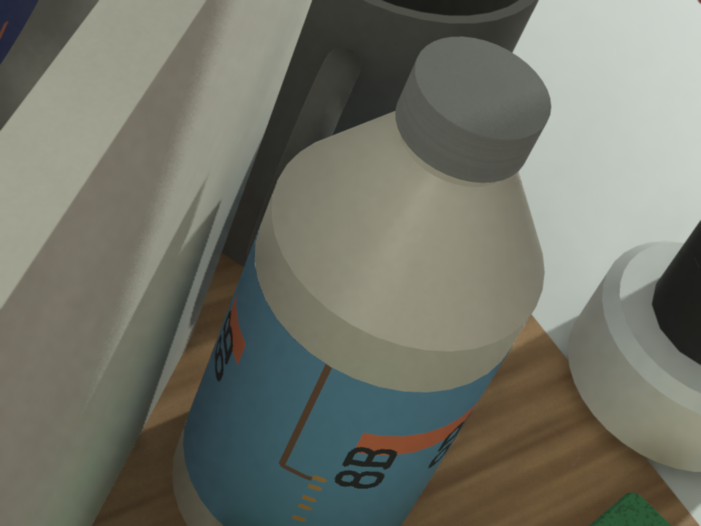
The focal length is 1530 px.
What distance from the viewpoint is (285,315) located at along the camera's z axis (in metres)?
0.34

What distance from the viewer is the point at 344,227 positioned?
32.6 cm

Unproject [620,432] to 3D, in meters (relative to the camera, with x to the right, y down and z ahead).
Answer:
(0.083, 0.052, 0.467)

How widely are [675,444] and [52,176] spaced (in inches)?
12.53

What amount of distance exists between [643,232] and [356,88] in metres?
0.17

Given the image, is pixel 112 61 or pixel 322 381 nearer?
pixel 112 61

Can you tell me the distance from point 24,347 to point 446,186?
0.478 ft

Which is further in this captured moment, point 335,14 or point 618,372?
point 618,372

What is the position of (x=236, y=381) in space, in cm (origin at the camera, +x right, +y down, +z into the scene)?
(-2.7, 2.8, 36.6)

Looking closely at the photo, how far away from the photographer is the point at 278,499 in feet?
1.24

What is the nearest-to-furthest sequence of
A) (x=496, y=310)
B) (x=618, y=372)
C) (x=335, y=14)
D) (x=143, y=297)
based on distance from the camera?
(x=143, y=297)
(x=496, y=310)
(x=335, y=14)
(x=618, y=372)

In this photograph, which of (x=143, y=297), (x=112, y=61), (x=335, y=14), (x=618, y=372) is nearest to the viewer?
(x=112, y=61)

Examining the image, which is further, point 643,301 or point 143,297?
point 643,301

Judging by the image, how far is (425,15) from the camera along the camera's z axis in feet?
1.30

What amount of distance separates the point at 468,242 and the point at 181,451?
0.12 metres

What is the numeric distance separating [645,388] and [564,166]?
0.403 ft

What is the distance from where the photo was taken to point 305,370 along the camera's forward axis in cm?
34.3

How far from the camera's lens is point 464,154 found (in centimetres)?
30.9

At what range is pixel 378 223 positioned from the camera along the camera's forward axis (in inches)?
12.71

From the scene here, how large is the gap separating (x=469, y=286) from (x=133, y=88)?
0.15 meters

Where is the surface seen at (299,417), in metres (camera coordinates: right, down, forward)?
(-0.012, 0.036, 0.354)

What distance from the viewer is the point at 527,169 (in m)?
0.55

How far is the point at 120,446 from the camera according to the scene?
1.249 ft
